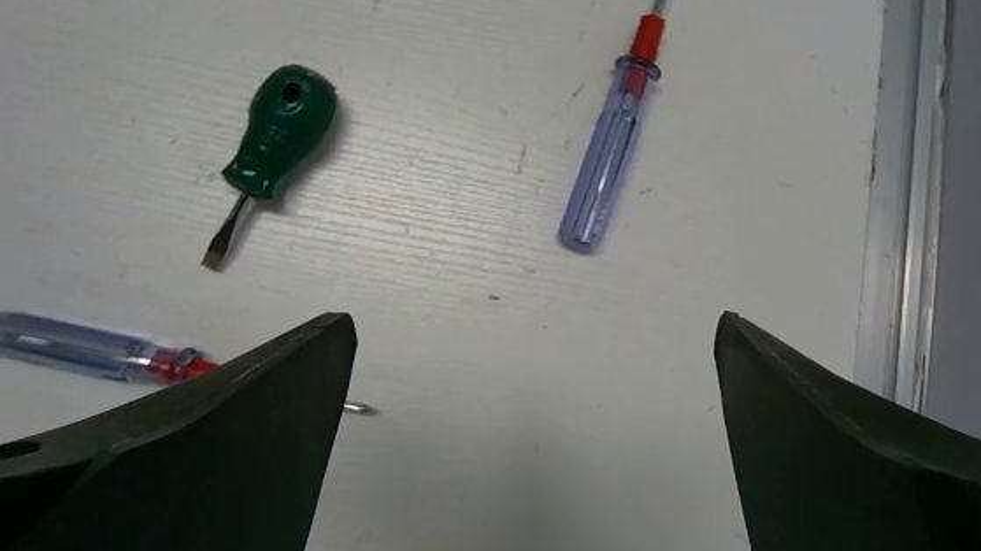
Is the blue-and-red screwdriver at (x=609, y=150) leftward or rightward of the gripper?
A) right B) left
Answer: A)
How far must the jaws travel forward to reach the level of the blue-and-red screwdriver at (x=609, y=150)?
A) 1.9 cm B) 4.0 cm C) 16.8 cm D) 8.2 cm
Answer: C)
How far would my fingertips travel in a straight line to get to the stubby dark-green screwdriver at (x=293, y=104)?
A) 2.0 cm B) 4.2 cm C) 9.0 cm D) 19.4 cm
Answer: D)
